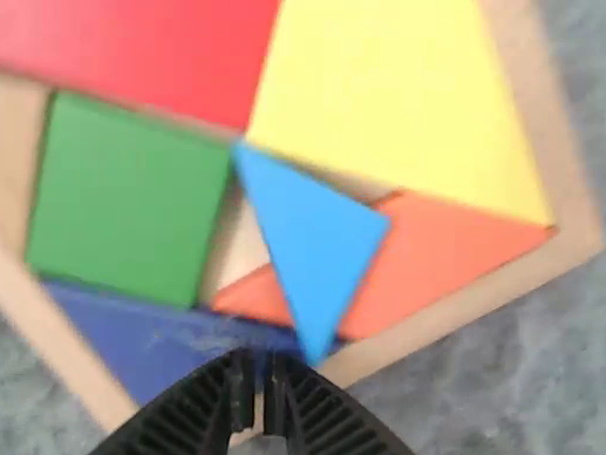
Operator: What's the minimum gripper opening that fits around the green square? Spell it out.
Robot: Four centimetres.
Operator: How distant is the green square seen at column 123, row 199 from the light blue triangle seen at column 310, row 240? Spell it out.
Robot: Four centimetres.
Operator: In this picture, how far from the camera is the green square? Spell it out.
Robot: Eleven centimetres.
